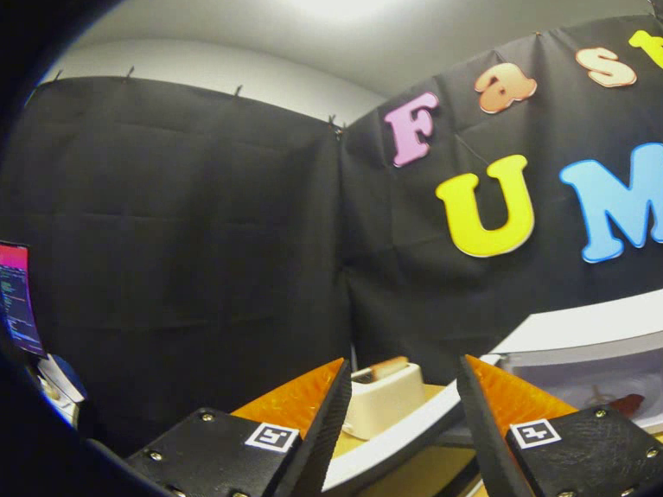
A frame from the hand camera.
Depth comparison of point (501, 294) and point (388, 246): the farther is point (388, 246).
As far as I can tell, point (295, 196) is 111 centimeters from the camera.
The photo places point (593, 270) at a depth of 45 centimeters.
Relative to the camera, point (195, 118) sits at a depth of 96 centimeters.
As far as I can tell, point (378, 182) is 107 centimeters from the camera.
